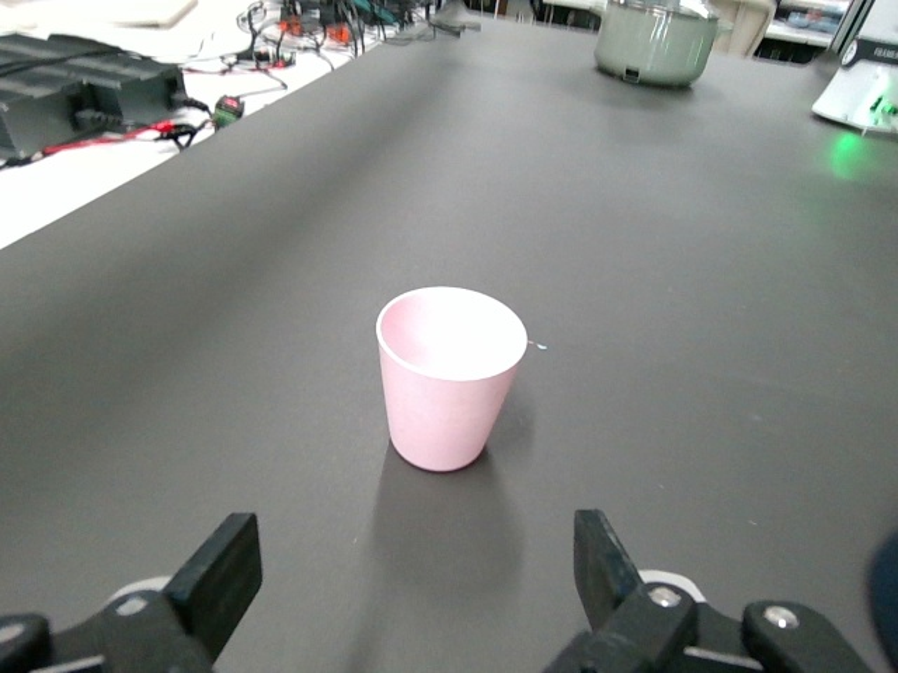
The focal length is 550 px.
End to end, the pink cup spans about 9.9 cm.
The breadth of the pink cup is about 6.6 cm.
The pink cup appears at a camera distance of 31.5 cm.
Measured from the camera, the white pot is 110.4 cm away.
